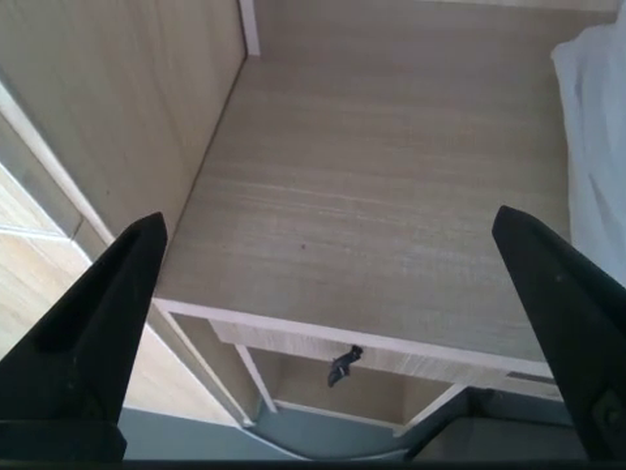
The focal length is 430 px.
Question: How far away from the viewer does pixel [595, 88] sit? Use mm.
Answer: 395 mm

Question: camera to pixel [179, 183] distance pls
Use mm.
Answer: 386 mm

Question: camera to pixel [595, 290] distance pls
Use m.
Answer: 0.094 m

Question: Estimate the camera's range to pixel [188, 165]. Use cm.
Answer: 40.1 cm

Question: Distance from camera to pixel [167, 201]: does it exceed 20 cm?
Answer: yes

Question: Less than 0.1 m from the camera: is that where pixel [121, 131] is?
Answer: no

